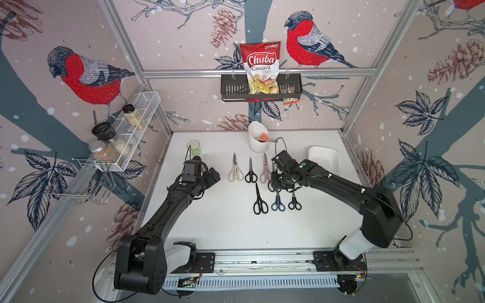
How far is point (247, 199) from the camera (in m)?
0.922
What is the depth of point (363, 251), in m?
0.559
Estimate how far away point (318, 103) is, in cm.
115.8
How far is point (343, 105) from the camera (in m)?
1.168
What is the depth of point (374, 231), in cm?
44.8
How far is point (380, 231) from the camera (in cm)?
43.3
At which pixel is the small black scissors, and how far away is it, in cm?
(251, 177), 100.2 cm
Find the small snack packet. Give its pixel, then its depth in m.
(286, 101), 0.911 m
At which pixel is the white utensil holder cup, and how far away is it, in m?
(259, 135), 1.129 m
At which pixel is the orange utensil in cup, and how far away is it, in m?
(264, 137), 1.096 m
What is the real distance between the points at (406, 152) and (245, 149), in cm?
77.8
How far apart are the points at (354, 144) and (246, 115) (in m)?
0.723
